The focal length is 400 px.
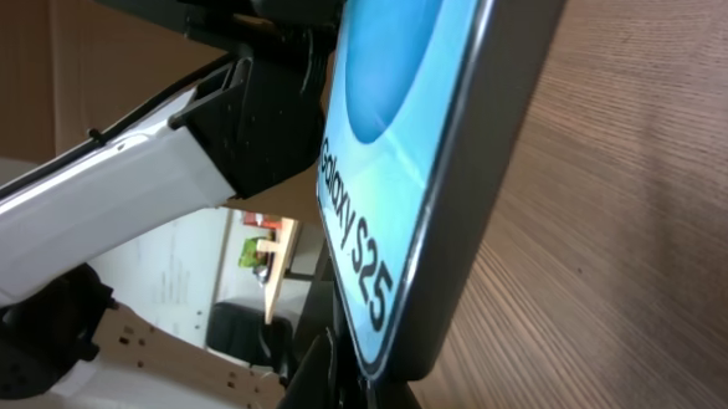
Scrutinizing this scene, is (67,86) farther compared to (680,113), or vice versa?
(67,86)

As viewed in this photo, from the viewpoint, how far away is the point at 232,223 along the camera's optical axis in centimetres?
253.1

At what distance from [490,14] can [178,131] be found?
193 millimetres

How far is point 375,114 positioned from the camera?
0.065 m

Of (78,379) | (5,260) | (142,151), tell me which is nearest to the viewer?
(142,151)

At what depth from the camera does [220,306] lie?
2.698m

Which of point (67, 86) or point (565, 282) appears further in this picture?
point (67, 86)

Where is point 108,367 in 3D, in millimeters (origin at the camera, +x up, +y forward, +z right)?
(-125, 301, -197)

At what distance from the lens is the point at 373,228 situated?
0.059m

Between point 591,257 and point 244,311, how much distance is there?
269.2cm

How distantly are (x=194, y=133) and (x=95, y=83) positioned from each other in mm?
615

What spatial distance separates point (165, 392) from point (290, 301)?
2417 mm

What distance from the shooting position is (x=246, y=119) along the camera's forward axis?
0.644 ft

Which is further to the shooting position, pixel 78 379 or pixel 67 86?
pixel 67 86

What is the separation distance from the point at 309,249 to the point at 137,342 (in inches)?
85.87

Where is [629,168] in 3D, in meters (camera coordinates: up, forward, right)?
(0.023, 0.260, 0.169)

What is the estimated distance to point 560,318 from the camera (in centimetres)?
28.9

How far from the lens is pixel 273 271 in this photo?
234.9 cm

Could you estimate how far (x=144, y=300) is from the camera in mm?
2624

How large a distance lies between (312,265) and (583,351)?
2.346 meters

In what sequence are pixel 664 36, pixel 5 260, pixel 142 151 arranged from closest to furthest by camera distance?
pixel 142 151
pixel 5 260
pixel 664 36

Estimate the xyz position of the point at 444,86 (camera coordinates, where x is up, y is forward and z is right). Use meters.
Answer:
(0.012, 0.042, 0.008)

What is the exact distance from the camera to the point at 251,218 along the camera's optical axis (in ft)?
8.209
